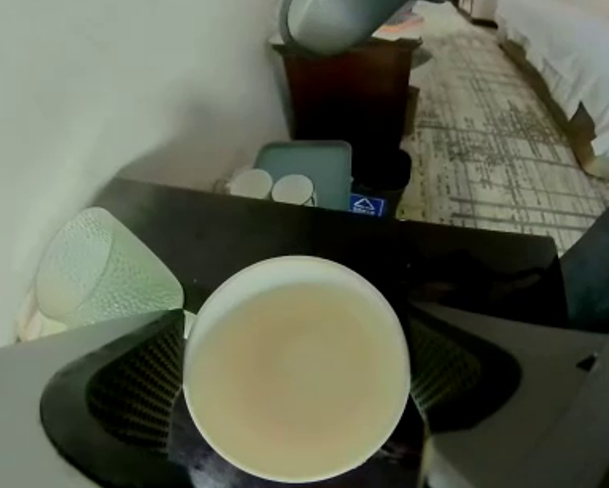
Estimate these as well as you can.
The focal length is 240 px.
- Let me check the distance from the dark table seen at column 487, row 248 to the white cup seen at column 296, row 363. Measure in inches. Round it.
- Approximately 7 inches
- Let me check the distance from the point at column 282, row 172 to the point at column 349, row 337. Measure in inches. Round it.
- Approximately 20 inches
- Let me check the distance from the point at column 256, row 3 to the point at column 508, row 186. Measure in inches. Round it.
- Approximately 53 inches
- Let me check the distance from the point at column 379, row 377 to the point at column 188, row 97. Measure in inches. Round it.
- Approximately 21 inches
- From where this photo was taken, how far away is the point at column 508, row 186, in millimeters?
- Approximately 986 millimeters
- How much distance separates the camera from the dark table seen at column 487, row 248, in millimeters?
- Approximately 178 millimeters
